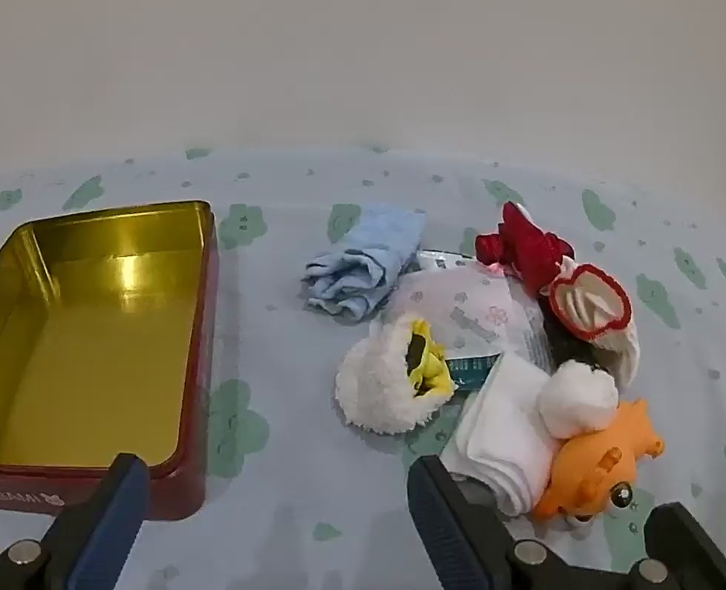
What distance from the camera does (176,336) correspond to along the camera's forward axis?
296mm

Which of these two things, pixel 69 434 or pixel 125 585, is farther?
pixel 69 434

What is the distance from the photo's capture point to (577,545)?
0.646 feet

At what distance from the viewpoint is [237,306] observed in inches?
12.75

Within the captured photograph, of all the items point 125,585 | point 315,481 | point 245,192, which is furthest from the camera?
point 245,192

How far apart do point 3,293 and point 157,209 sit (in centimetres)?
14.6

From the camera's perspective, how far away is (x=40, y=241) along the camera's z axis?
1.063ft

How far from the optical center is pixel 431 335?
0.28 metres

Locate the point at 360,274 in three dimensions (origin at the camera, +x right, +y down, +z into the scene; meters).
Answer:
(-0.001, -0.013, 0.303)

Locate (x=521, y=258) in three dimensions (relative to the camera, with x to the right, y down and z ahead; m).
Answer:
(0.109, -0.025, 0.300)

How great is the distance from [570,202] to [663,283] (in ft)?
0.47

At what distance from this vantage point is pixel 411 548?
0.653ft

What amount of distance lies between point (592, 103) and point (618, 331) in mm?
365

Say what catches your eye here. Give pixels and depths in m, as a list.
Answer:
- orange toy [597, 469]: 0.185 m

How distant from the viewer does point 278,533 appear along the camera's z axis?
20.0cm

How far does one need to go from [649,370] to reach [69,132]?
69.4 centimetres

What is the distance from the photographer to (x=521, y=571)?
0.07 metres

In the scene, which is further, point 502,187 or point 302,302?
point 502,187
